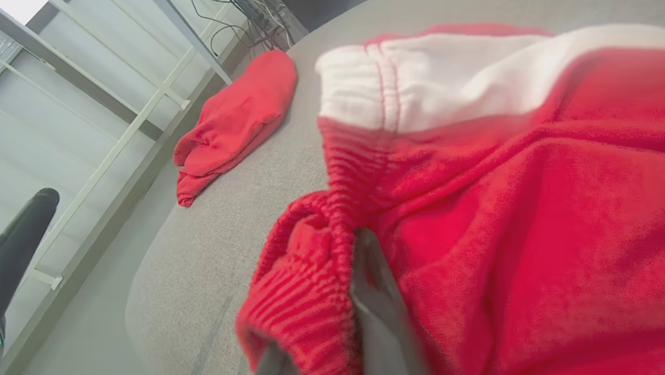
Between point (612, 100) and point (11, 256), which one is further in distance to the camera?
point (11, 256)

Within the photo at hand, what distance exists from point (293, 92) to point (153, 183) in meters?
1.864

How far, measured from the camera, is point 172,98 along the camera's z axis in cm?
208.6

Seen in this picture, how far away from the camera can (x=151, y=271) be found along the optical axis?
0.456 m

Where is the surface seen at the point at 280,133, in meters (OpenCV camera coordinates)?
(-0.052, -0.052, 0.380)

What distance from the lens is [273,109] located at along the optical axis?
14.85 inches

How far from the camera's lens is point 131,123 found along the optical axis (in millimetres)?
2009

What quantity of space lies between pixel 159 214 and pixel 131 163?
487 mm

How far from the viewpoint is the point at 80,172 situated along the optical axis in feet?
6.308

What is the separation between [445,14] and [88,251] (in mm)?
2082

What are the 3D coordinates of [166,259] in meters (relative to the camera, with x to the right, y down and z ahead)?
(-0.188, 0.081, 0.434)

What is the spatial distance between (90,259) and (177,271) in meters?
1.848

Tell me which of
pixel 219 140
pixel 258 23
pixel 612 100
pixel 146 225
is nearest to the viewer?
pixel 612 100

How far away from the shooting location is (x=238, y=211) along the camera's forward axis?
1.147 ft

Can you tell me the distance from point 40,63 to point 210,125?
1872 millimetres

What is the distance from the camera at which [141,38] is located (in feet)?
6.545

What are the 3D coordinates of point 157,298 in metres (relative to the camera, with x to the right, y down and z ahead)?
(-0.186, 0.117, 0.402)

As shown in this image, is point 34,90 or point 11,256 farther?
point 34,90

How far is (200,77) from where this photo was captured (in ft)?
7.151

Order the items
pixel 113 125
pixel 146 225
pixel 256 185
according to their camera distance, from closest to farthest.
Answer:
pixel 256 185
pixel 146 225
pixel 113 125

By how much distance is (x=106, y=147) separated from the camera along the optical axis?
197.5 cm

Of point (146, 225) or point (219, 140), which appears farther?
point (146, 225)

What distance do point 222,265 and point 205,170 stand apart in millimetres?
154
